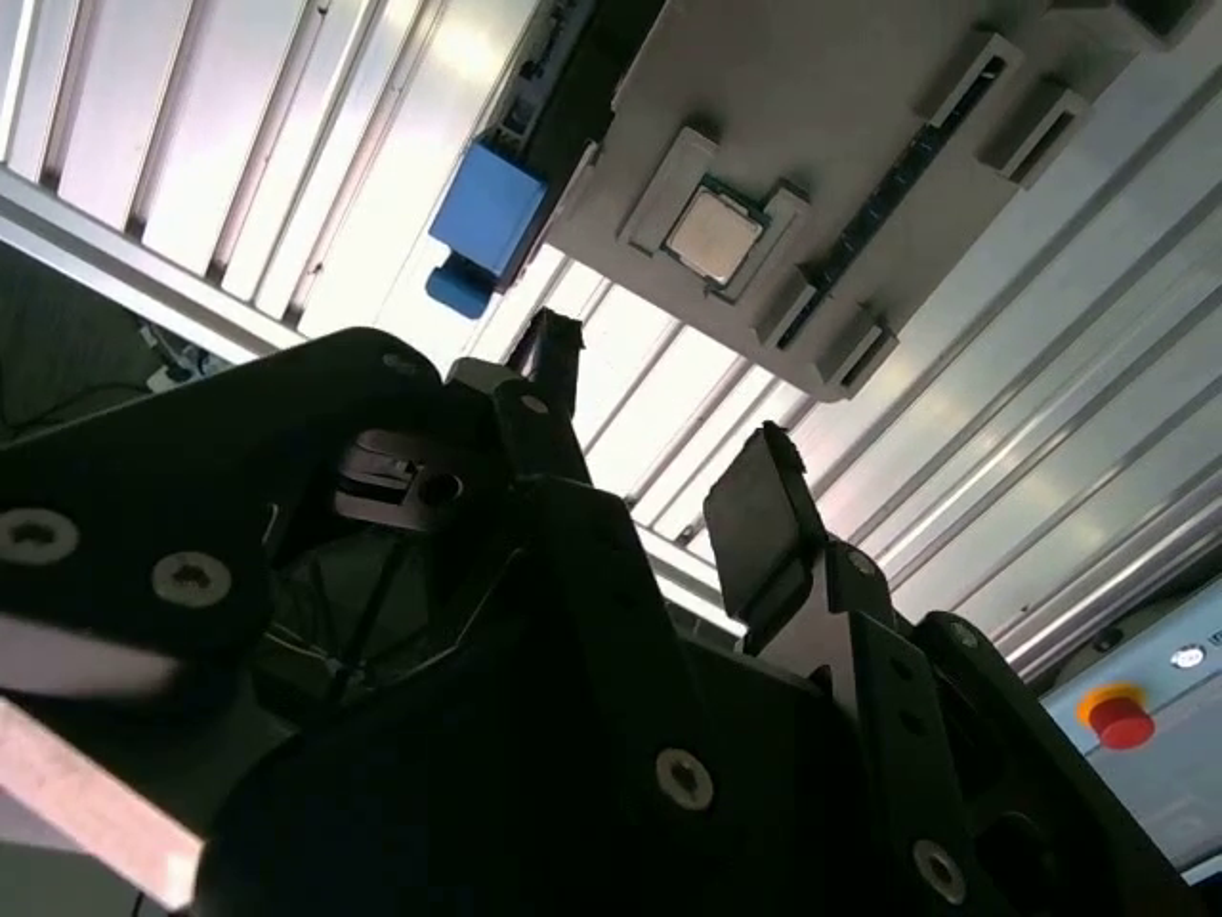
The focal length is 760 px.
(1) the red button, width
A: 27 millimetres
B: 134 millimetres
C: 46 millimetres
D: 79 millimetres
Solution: A
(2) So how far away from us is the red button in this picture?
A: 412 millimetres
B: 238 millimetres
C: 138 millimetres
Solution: A
